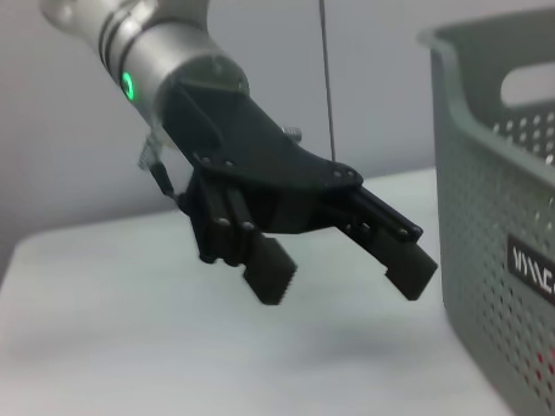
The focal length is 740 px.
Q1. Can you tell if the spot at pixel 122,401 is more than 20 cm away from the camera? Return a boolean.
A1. True

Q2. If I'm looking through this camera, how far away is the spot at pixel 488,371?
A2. 43.2 cm

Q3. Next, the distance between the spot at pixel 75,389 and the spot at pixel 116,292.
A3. 13.1 cm

